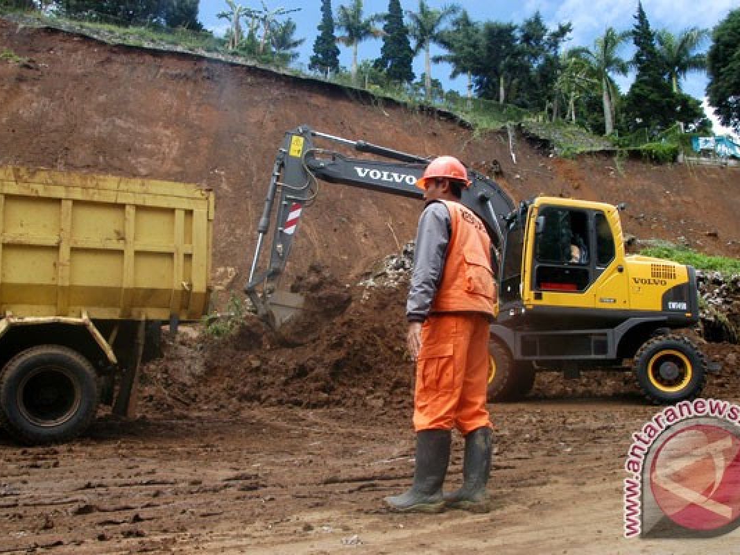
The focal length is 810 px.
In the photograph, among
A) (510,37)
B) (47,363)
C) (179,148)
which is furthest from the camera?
(510,37)

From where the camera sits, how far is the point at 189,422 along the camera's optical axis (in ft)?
29.8

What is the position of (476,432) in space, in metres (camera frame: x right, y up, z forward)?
(0.62, -0.90, 4.69)

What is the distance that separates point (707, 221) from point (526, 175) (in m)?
6.51

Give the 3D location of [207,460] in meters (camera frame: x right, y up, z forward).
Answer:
(-1.32, -1.49, 6.54)

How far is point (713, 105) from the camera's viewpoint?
147 feet

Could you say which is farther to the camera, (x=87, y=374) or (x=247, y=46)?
(x=247, y=46)

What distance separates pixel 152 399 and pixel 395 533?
23.4ft

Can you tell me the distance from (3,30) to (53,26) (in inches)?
54.2

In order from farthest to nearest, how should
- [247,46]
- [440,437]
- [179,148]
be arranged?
[247,46]
[179,148]
[440,437]

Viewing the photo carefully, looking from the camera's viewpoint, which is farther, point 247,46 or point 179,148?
point 247,46

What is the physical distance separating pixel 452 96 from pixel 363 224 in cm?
1479

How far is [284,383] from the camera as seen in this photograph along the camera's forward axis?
11.5 metres

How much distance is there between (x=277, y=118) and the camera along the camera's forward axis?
24.4 m

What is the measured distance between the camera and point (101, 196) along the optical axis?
753 cm

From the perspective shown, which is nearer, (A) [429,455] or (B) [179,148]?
(A) [429,455]

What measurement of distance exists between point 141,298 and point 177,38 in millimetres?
21348

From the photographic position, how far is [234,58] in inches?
1016

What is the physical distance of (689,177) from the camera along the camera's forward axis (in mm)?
29479

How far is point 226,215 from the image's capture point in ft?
66.2

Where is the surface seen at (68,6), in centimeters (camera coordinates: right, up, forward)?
(-1372, 1232, 3666)

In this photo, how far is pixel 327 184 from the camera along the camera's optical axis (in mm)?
22638

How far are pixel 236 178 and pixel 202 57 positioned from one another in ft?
16.9
